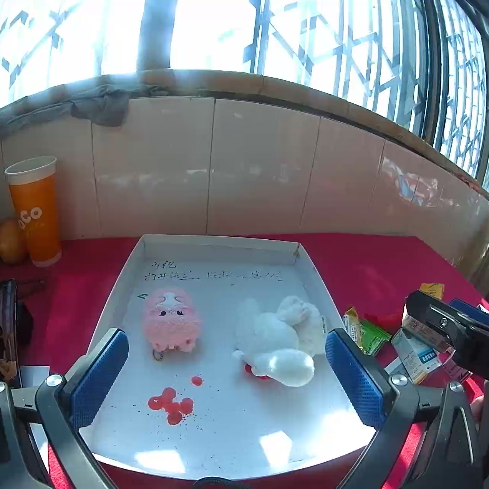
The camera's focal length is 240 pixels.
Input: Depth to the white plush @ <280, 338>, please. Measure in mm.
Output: 206 mm
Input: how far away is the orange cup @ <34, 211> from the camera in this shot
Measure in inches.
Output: 9.8 in
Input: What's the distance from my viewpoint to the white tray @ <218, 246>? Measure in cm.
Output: 36.2 cm
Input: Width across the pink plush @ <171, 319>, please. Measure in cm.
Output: 5.6 cm
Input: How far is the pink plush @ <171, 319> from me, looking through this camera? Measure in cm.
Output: 21.8 cm
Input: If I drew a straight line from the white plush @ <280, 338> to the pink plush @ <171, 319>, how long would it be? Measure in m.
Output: 0.104 m
